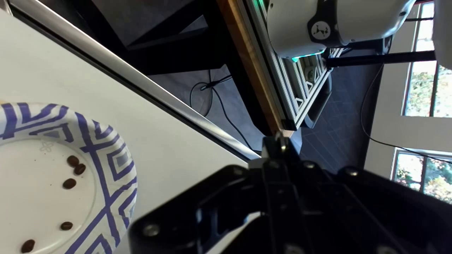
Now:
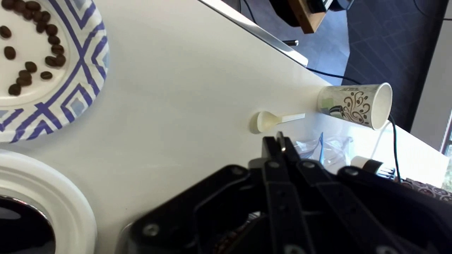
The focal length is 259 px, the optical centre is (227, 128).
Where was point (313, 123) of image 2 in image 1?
hidden
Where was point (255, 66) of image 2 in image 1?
hidden
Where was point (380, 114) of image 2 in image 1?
hidden
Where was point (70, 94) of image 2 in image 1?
[90, 246]
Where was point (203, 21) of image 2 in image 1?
[210, 155]
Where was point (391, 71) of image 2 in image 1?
[335, 160]
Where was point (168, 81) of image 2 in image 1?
hidden
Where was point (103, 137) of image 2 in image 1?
out of view
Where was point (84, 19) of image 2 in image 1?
[120, 174]
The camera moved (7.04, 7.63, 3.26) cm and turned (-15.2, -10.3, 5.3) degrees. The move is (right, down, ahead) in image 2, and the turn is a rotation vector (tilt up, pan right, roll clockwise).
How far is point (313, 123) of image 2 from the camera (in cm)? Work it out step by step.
Match in image 1: hidden, so can't triangulate
Depth ≈ 53.9 cm
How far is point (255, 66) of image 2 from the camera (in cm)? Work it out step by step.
Match in image 1: hidden, so can't triangulate
Depth ≈ 40.2 cm
